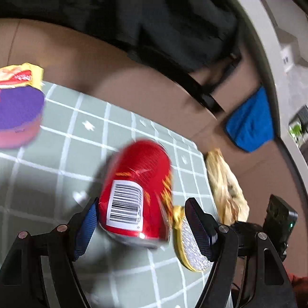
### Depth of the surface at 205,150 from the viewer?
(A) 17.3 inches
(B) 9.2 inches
(A)

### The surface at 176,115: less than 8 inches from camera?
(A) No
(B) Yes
(A)

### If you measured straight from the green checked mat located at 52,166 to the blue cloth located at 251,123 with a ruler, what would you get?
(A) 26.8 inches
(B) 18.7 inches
(B)

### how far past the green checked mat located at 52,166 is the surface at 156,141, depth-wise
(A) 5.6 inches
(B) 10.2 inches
(A)

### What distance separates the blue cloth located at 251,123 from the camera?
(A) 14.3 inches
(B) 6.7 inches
(A)

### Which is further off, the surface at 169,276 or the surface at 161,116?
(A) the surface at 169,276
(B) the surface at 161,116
(B)

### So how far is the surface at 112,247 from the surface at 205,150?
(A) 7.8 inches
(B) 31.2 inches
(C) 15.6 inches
(C)

